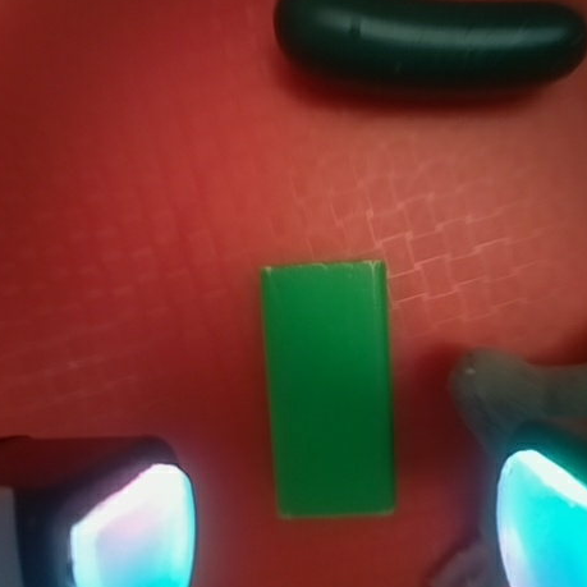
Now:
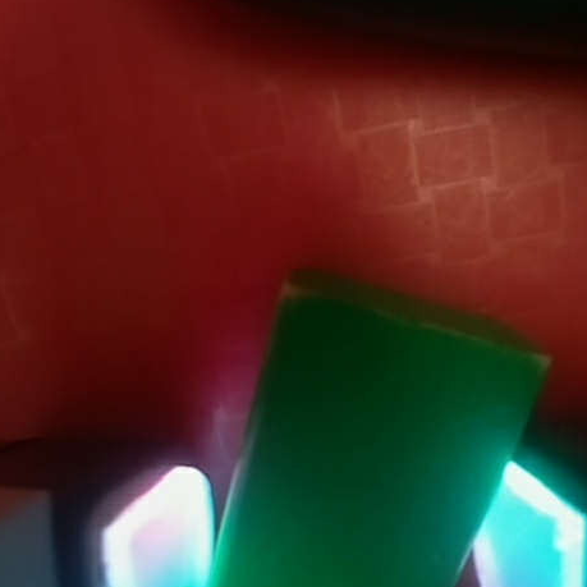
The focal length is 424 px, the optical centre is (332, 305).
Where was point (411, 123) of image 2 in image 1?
[389, 171]
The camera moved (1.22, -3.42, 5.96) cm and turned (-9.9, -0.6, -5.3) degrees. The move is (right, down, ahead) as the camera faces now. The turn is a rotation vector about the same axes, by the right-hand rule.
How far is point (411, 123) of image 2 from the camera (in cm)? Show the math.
Same point in image 1: (389, 171)
Lens distortion: small
Corrected for the turn = (389, 171) rotated by (9.9, 0.6, 5.3) degrees = (414, 91)
Disparity in y = 91 - 123 = -32 px
Pixels from centre = 91 - 305 = -214 px
Depth = (focal length * move down - pixels from centre * move ahead) / disparity = (424 * (-3.42) - (-214) * 5.96) / (-32) = (-1450.08 - (-1275.44)) / (-32) = -174.64 / (-32) = 5.5 cm
